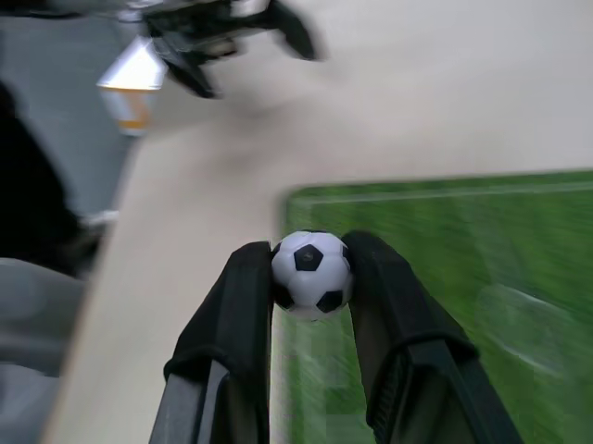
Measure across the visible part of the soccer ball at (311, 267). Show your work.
Physical size ≈ 2.1 cm
Edges: (307, 231), (318, 319)
Apparent size = √((318 - 307)² + (319 - 231)²) = 89 px
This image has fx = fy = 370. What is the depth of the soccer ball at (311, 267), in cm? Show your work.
Depth = focal length · physical size / apparent size = 370 · 2.1 / 89 = 8.7 cm
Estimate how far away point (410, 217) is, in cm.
22.0
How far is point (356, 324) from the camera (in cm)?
8.3
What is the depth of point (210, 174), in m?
0.248
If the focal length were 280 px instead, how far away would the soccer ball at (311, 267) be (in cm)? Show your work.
Depth = focal length · physical size / apparent size = 280 · 2.1 / 89 = 6.6 cm
